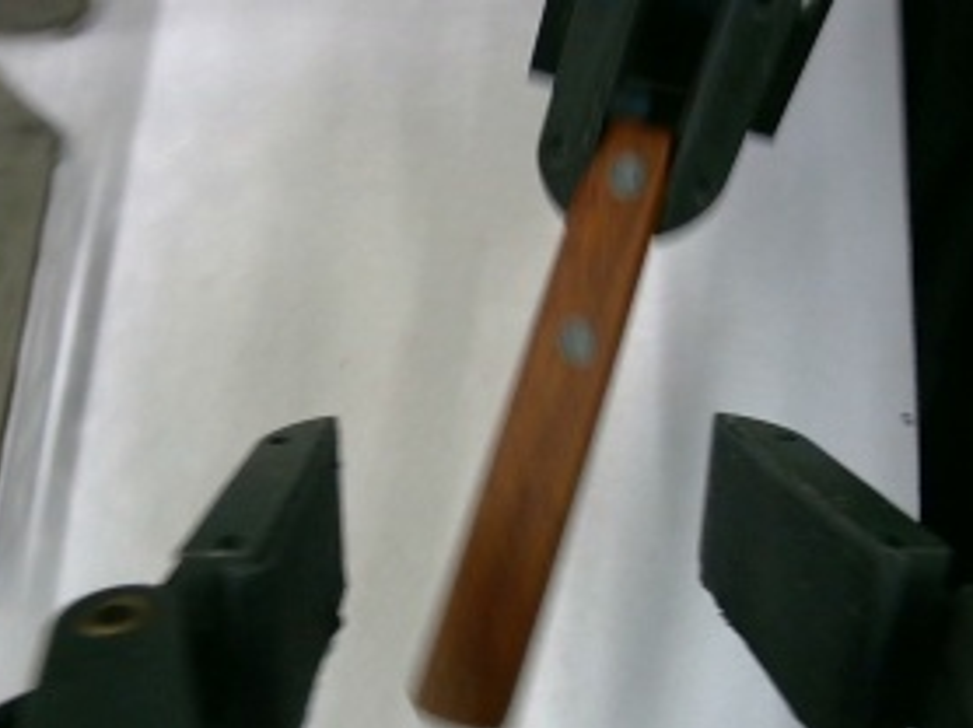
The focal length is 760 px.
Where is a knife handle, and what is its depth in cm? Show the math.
Location: (544, 435)
Edges: (455, 722), (642, 128)
Apparent span = √((642 − 455)² + (722 − 128)²) = 623 px
Physical span ≈ 9.2 cm
Distance from the camera = focal length × physical span ÷ apparent span = 760 × 9.2 ÷ 623 = 11.2 cm
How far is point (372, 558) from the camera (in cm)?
19.2
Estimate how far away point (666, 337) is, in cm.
19.0
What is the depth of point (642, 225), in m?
0.11
